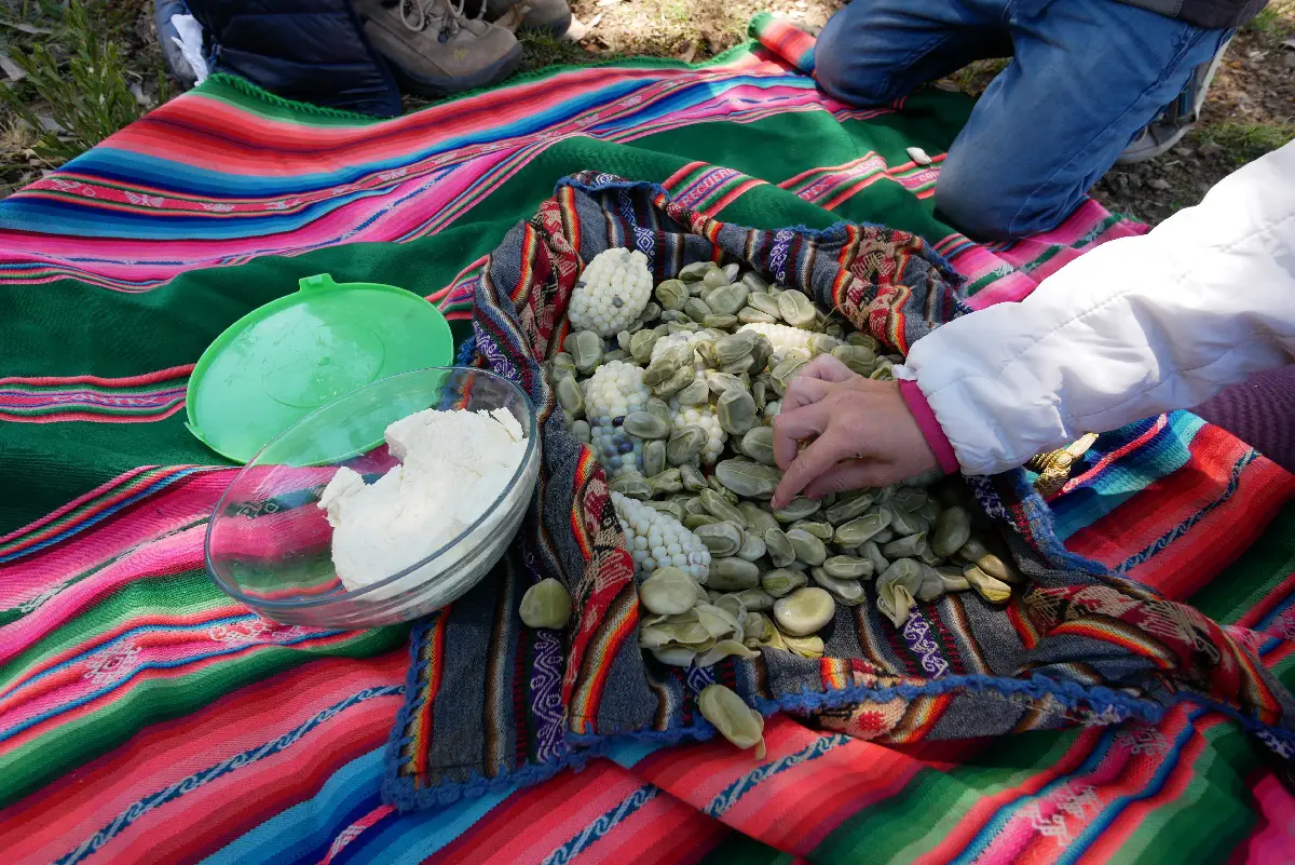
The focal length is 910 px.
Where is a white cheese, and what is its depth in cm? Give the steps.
Position in the image: (420, 492)
Edge pixels: (335, 563), (513, 417)
Span in the image = √((513 - 335)² + (563 - 417)²) = 230 px
True span ≈ 12.0 cm
Distance from the camera = focal length × true span / span in the image = 910 × 12.0 / 230 = 47.5 cm
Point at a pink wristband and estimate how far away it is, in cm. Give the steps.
Position in the image: (928, 427)
Edge pixels: (902, 379), (954, 472)
Span in the image = √((954 - 902)² + (472 - 379)²) = 107 px
True span ≈ 5.8 cm
Distance from the camera = focal length × true span / span in the image = 910 × 5.8 / 107 = 49.3 cm
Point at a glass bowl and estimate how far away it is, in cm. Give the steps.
Position in the image: (299, 532)
Edge pixels: (216, 581), (532, 416)
Span in the image = √((532 - 216)² + (581 - 416)²) = 356 px
True span ≈ 19.7 cm
Distance from the camera = focal length × true span / span in the image = 910 × 19.7 / 356 = 50.4 cm
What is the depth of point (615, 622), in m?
0.446
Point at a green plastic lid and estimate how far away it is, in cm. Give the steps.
Position in the image: (307, 359)
Edge pixels: (188, 410), (432, 305)
Span in the image = √((432 - 188)² + (410 - 305)²) = 266 px
True span ≈ 18.5 cm
Distance from the camera = focal length × true span / span in the image = 910 × 18.5 / 266 = 63.3 cm
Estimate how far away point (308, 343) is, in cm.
63.9
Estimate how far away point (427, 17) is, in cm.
101.2
